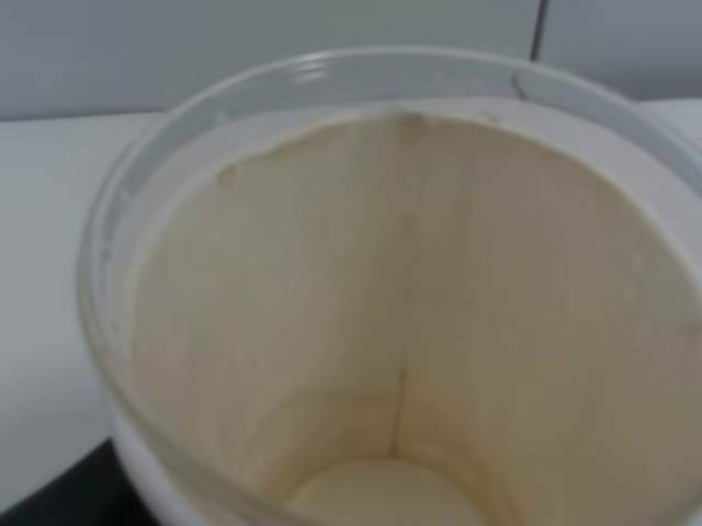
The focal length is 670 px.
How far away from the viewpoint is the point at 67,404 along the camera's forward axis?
208mm

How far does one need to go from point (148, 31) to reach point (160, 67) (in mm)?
21

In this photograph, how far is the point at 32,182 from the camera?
0.989 feet

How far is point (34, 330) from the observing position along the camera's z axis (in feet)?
0.757

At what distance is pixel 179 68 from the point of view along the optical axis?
1.269 ft

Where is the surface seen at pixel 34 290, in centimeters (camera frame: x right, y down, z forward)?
(-11.4, 1.2, 24.5)

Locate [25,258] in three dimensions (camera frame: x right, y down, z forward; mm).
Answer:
(-124, 0, 258)

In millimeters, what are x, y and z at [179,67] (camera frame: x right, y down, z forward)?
(-98, -111, 386)

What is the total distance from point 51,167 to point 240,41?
132 millimetres

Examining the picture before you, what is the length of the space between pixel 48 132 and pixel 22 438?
192 mm

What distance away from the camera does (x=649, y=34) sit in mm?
413

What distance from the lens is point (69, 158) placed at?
0.320 meters

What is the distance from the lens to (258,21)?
376mm

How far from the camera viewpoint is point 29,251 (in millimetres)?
262

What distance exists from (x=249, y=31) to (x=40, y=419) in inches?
9.93

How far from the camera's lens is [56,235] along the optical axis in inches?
10.66
